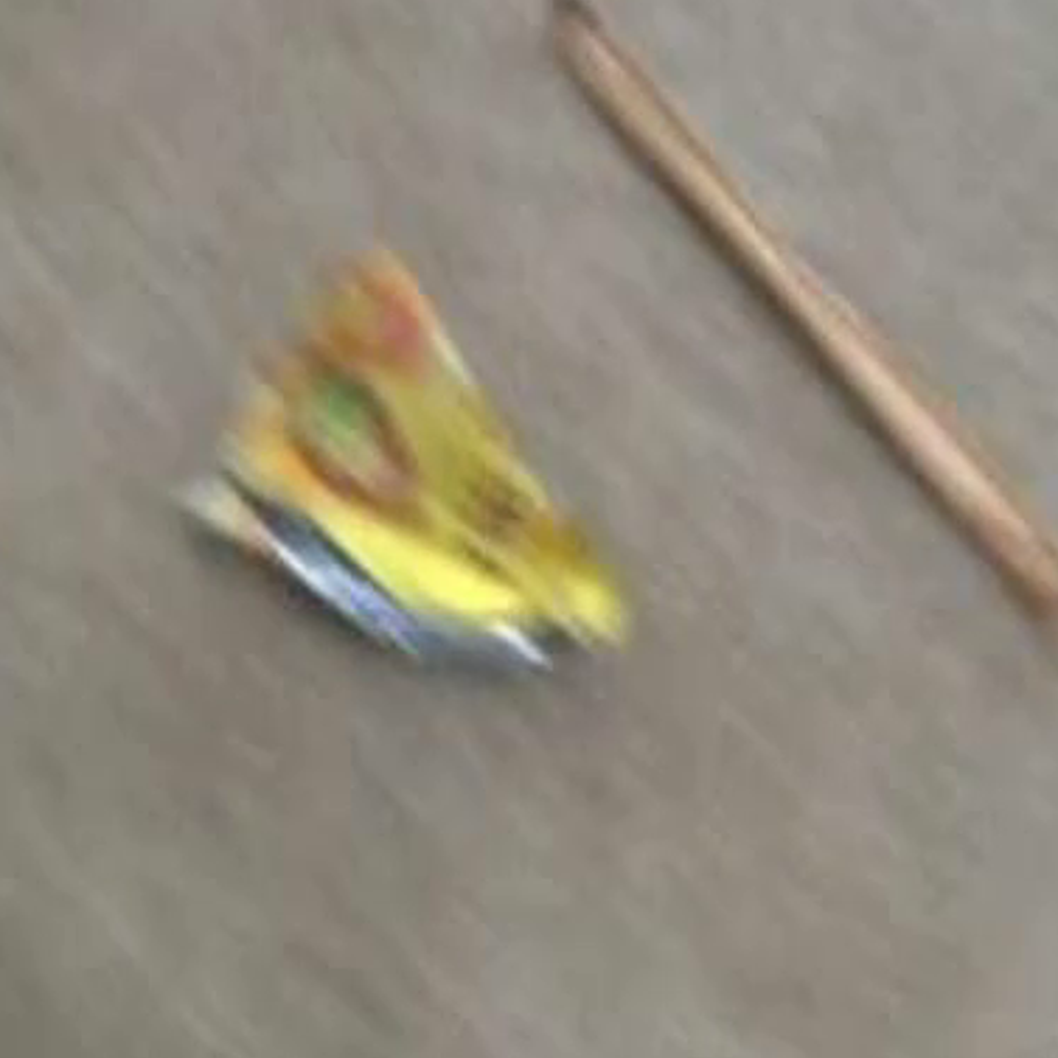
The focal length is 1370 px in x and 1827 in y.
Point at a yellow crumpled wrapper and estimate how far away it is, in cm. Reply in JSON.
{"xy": [413, 475], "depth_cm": 37.8}
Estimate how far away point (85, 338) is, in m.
0.389
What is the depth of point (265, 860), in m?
0.322
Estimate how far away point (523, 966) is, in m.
0.328
